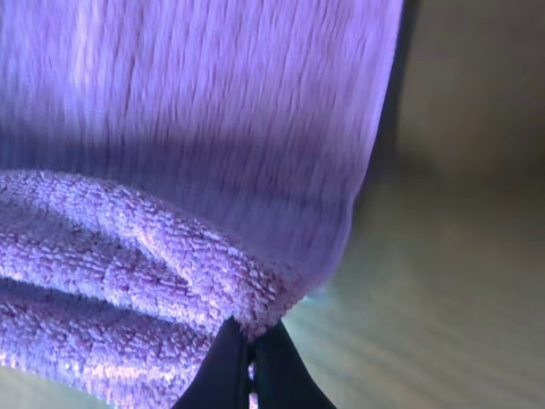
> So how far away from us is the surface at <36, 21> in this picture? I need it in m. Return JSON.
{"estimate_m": 0.164}
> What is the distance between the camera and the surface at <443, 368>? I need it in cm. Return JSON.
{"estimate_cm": 15.3}
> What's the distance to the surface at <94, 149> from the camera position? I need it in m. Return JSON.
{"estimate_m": 0.170}
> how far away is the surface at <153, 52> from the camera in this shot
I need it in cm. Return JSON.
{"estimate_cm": 15.5}
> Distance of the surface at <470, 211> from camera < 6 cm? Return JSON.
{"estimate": false}
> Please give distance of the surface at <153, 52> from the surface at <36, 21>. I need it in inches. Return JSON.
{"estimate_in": 2.5}
